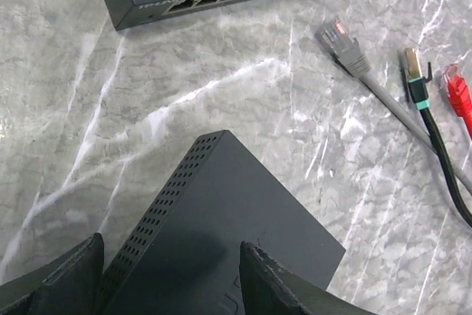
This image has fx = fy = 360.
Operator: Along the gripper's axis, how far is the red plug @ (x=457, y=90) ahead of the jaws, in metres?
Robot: That'd be 0.159 m.
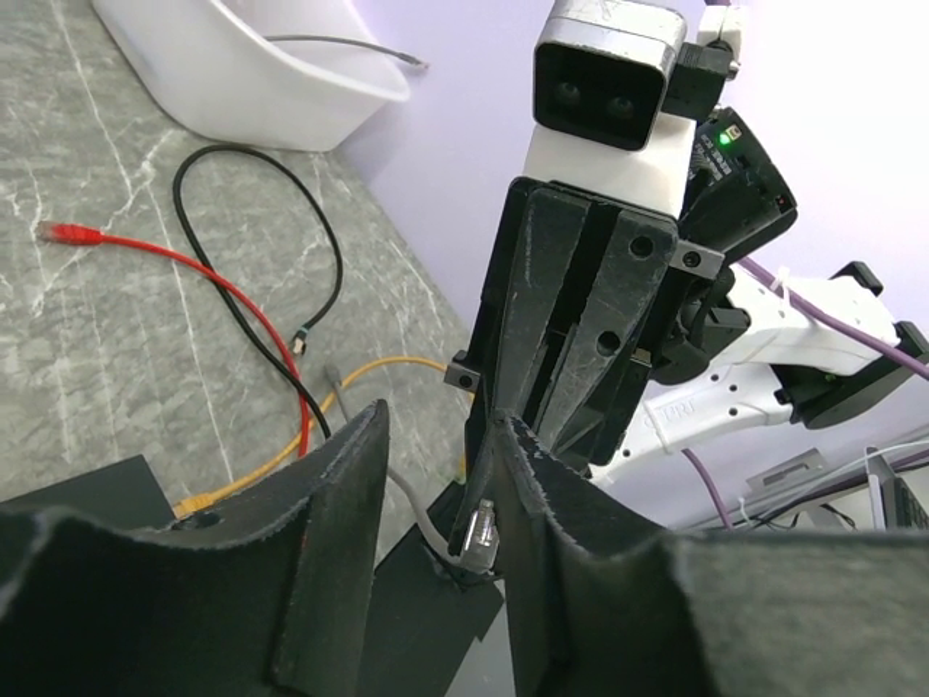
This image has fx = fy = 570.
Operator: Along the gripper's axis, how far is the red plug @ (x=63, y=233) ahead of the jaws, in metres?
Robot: That'd be 0.255 m.
